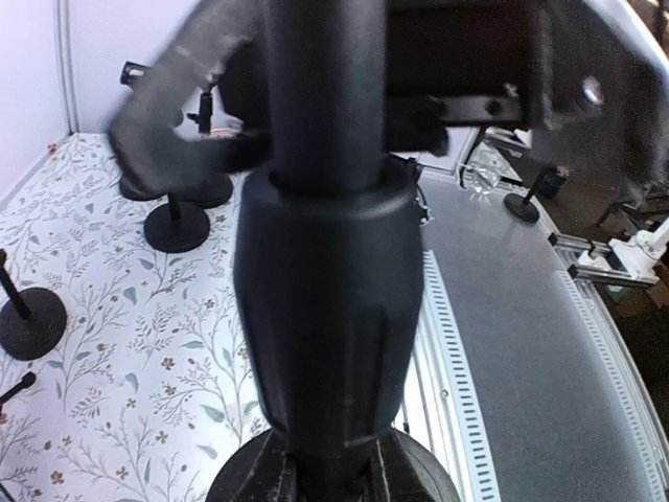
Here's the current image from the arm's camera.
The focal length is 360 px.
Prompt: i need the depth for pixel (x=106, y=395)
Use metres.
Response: 0.330 m

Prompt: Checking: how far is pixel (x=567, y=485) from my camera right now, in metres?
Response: 0.343 m

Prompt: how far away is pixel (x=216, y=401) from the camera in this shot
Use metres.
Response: 0.367 m

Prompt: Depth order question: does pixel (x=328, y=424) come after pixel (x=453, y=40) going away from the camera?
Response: No

